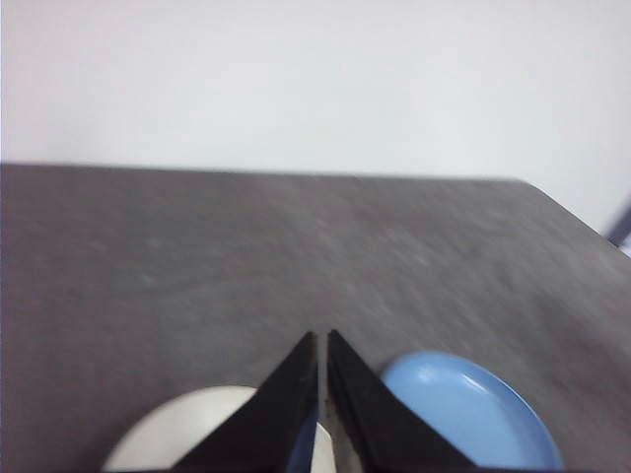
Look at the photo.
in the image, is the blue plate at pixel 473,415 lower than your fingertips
yes

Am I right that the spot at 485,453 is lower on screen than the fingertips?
yes

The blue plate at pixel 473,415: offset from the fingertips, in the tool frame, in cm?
right: 16.7 centimetres, down: 29.2 centimetres, forward: 29.6 centimetres

